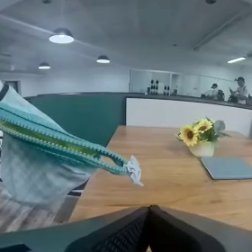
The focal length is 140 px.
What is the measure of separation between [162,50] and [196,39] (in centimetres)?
133.5

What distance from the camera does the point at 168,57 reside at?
4843mm

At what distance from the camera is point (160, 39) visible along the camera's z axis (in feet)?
14.460

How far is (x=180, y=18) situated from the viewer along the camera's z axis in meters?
3.078

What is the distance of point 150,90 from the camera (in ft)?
18.378

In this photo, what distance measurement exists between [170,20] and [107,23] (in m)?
1.794

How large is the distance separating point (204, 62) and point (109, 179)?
6163mm

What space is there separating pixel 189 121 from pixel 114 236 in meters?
1.014

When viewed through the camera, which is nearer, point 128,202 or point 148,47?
point 128,202

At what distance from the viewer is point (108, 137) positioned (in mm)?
1085

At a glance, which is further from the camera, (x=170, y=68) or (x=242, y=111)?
(x=170, y=68)

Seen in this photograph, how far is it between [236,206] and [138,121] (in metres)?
0.809

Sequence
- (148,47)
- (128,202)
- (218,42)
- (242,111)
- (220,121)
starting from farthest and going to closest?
(148,47) > (218,42) > (242,111) > (220,121) > (128,202)

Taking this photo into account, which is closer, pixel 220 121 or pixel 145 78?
pixel 220 121

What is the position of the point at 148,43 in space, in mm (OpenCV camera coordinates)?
(767, -3111, 4708)

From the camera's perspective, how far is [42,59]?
15.118ft

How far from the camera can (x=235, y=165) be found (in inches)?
16.86

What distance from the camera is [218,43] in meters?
3.759

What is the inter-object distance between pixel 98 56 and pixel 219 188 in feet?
17.705

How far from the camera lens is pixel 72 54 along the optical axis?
15.475 ft

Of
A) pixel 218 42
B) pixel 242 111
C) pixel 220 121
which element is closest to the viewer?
pixel 220 121

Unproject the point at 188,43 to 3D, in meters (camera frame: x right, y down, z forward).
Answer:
(2.180, -3.106, 4.315)

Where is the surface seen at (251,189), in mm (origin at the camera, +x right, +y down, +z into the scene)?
(402, 203, 297)
